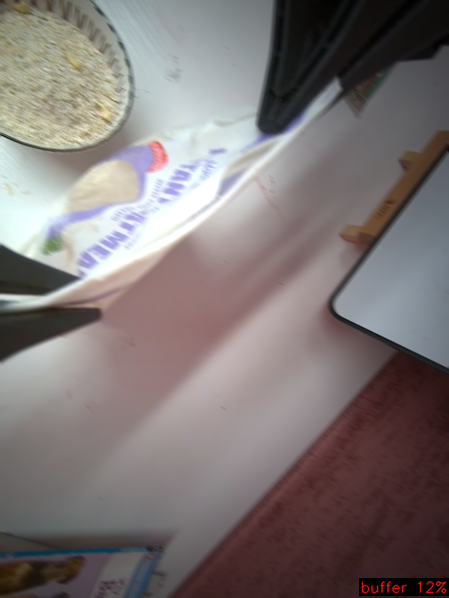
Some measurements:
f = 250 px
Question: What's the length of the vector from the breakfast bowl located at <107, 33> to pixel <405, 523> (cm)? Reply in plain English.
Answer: Just about 60.7 centimeters.

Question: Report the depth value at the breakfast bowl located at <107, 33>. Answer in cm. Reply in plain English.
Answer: Around 18.9 centimeters.

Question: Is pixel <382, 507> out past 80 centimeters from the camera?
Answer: No.

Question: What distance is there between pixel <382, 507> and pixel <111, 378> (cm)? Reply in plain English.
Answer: Best guess: 39.9 centimeters.

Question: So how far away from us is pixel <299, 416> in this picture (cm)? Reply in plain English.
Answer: 41.9 centimeters, roughly.

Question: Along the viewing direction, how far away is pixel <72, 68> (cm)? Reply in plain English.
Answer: Somewhere near 18.4 centimeters.

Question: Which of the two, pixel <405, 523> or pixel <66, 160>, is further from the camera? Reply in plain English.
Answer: Pixel <405, 523> is farther.

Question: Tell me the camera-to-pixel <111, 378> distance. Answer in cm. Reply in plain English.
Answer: Approximately 29.3 centimeters.

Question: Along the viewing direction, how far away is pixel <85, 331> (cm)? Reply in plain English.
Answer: It's 27.4 centimeters away.

